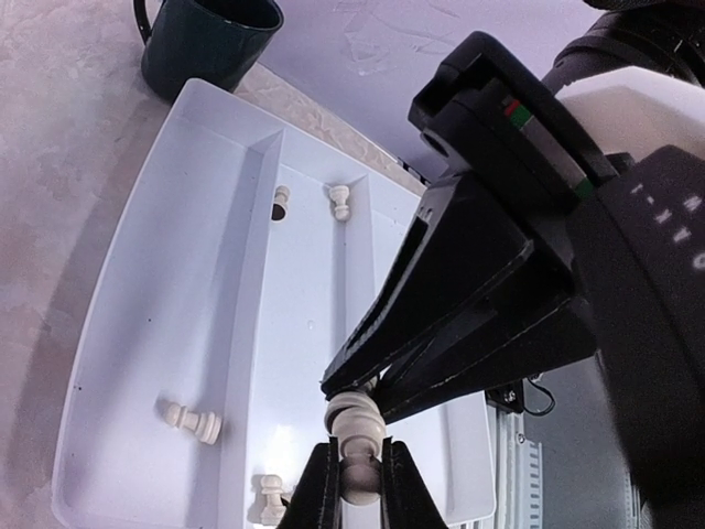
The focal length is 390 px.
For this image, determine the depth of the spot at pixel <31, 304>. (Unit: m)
0.143 m
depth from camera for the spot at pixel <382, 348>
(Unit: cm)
10.1 cm
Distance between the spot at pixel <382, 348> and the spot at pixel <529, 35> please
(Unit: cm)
42.6 cm
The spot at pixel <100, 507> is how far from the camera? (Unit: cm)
12.4 cm
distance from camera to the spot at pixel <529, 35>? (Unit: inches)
14.1 in
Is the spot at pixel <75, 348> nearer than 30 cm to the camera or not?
yep
